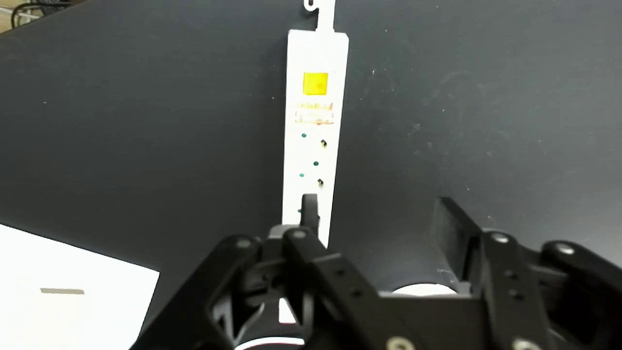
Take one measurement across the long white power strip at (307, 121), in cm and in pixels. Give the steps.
True span ≈ 5.2 cm
Opposite edges: (285, 120), (340, 124)
Span in pixels = √((340 − 285)² + (124 − 120)²) = 55 px
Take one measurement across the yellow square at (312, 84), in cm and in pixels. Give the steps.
True span ≈ 2.2 cm
Opposite edges: (303, 84), (327, 84)
Span in pixels = 327 − 303 = 24 px
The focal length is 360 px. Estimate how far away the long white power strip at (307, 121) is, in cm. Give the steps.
Distance from the camera = focal length × true span ÷ span in pixels = 360 × 5.2 ÷ 55 = 34.0 cm
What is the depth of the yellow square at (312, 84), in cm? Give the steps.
Distance from the camera = focal length × true span ÷ span in pixels = 360 × 2.2 ÷ 24 = 33.0 cm
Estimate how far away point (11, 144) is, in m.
0.354
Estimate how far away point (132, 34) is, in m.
0.314
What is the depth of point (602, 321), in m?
0.104
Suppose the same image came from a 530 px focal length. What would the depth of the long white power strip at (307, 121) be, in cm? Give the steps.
Distance from the camera = focal length × true span ÷ span in pixels = 530 × 5.2 ÷ 55 = 50.1 cm
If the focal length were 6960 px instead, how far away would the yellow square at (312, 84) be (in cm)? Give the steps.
Distance from the camera = focal length × true span ÷ span in pixels = 6960 × 2.2 ÷ 24 = 638.0 cm
